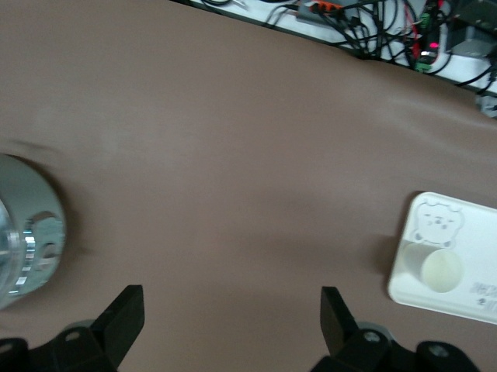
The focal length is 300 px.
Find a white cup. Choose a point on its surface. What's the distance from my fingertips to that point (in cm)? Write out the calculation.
Where the fingertips would meet: pixel (232, 302), depth ≈ 16.4 cm
White cup: pixel (436, 266), depth ≈ 49.1 cm
Ahead = object depth − fingertip depth = 49.1 − 16.4 = 32.7 cm
Right of the fingertips ≈ 31.5 cm
Down from the fingertips ≈ 6.6 cm
Distance = √(ahead² + right² + down²) = √(32.7² + 31.5² + 6.6²) = 45.9 cm
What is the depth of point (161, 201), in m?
0.529
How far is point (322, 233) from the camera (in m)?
0.560
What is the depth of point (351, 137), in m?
0.554
